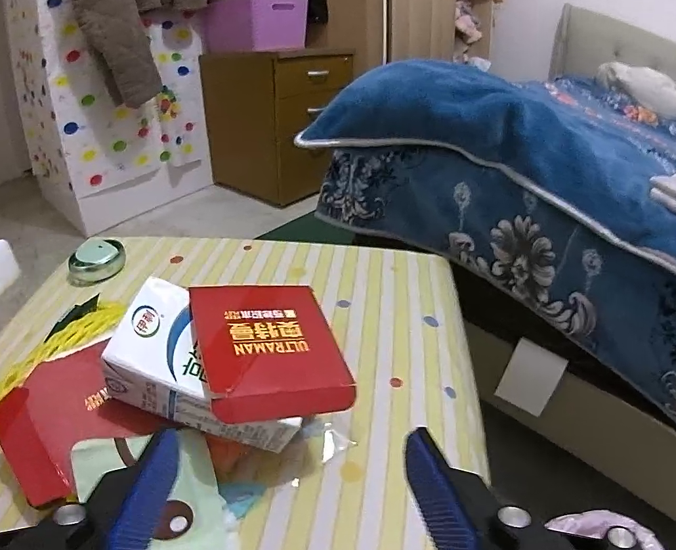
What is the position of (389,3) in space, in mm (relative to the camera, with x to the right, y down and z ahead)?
(221, -1028, 1272)

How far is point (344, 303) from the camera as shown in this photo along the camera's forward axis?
37.3 centimetres

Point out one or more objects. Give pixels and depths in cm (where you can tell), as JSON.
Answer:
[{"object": "red card sleeve", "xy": [56, 424], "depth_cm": 16.9}, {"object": "blue bed", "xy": [614, 214], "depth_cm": 35.7}, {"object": "white milk carton", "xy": [168, 365], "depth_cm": 18.4}, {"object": "green lid", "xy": [97, 260], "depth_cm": 38.4}, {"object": "red Ultraman box", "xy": [270, 349], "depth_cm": 20.9}, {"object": "pale green wrapper", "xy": [168, 516]}]

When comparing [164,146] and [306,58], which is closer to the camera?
[306,58]

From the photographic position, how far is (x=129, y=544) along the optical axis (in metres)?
0.063

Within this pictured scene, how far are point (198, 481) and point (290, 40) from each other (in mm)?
1513

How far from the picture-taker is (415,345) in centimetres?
33.2

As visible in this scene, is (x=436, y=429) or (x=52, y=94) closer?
(x=436, y=429)

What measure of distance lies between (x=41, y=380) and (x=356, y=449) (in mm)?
201

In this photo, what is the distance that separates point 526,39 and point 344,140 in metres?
2.230

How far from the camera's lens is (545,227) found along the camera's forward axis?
1.418 ft

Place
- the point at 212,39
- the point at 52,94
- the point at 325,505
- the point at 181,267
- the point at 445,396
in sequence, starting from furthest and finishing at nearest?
the point at 212,39 > the point at 52,94 > the point at 181,267 > the point at 445,396 > the point at 325,505

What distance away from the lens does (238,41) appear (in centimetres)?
127.7

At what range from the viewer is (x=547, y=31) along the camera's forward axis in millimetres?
1837

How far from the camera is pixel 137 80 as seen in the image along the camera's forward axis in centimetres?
109.4

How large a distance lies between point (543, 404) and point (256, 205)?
4.200 ft

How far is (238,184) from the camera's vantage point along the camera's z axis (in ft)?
5.295

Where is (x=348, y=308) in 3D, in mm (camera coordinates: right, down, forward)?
(9, 30, 367)
